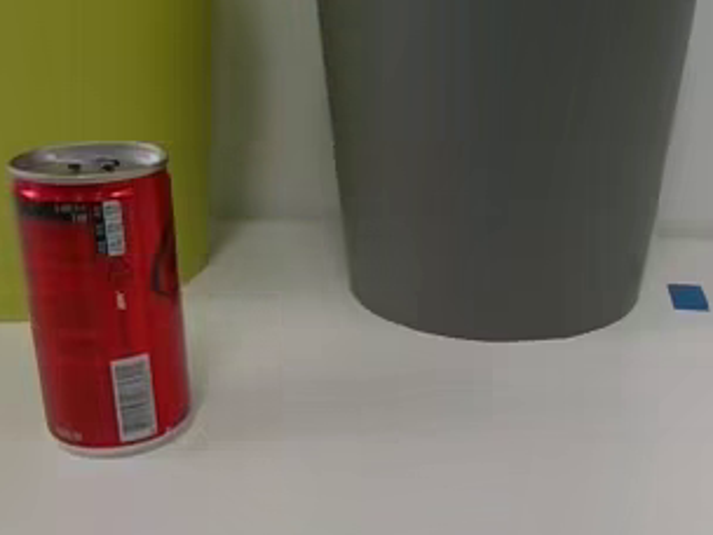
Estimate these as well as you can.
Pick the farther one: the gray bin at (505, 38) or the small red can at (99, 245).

gray bin

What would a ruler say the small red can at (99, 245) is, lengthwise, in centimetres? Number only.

11.2

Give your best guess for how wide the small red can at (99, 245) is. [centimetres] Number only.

4.9

